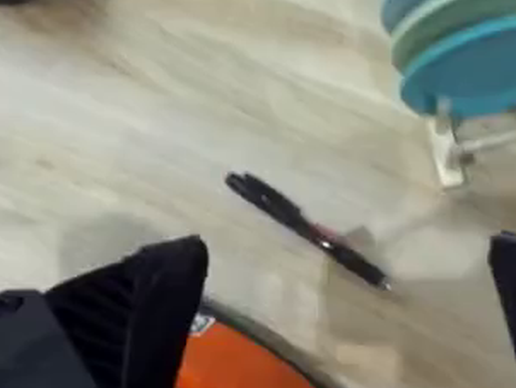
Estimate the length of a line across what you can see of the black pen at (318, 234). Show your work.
Physical span ≈ 13.1 cm
Edge pixels: (230, 174), (388, 282)
Apparent span = √((388 - 230)² + (282 - 174)²) = 191 px
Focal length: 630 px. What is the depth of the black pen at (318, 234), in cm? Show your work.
Distance from the camera = focal length × physical span / apparent span = 630 × 13.1 / 191 = 43.2 cm
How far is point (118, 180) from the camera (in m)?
0.451
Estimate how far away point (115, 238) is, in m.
0.447
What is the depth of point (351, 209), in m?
0.430
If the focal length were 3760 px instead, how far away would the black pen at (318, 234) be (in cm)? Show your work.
Distance from the camera = focal length × physical span / apparent span = 3760 × 13.1 / 191 = 257.9 cm
